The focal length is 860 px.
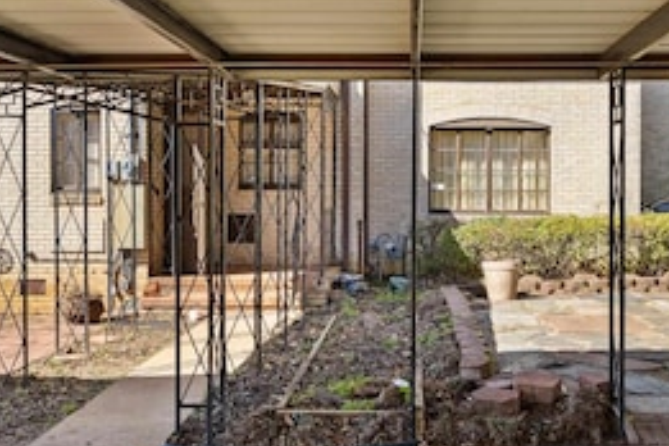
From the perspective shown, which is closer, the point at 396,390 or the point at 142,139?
the point at 396,390

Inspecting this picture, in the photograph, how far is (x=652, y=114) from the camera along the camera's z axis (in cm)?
1773

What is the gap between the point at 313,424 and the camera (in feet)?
20.8

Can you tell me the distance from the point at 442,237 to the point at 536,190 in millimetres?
2212

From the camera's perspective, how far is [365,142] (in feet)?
50.4

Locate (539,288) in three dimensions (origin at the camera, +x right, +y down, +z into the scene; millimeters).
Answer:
(3325, 1050, 13571)

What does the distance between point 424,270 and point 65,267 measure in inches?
227

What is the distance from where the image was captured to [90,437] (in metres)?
6.72

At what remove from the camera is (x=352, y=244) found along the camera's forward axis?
15344 millimetres

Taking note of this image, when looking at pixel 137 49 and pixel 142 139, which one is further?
pixel 142 139

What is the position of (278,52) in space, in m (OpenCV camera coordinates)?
(-0.42, -1.32, 6.66)

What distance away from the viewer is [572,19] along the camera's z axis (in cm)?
522

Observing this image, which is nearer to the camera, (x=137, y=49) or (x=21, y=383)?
(x=137, y=49)

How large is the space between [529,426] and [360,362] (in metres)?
2.98

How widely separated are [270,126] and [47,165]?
3.81 m

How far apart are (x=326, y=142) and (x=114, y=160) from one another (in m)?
3.67

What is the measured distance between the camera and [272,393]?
7.78m

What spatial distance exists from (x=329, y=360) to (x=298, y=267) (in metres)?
4.86

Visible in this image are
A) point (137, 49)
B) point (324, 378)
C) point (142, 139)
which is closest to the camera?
point (137, 49)

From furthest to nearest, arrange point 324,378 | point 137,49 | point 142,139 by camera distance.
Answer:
point 142,139
point 324,378
point 137,49

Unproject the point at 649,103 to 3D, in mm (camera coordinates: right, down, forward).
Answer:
(6733, -2539, 17652)

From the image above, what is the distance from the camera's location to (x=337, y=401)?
6807 mm

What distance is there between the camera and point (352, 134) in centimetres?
1545
